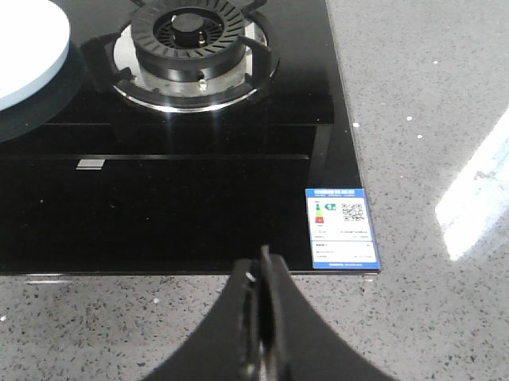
Sideways, where's the blue-and-white label compared to the fingertips, in centimetres? No need to be exact.
right 6 cm
Robot, how far forward along the gripper's pointing direction is the blue-and-white label from your fingertips, in centimetres? No need to be exact.
16 cm
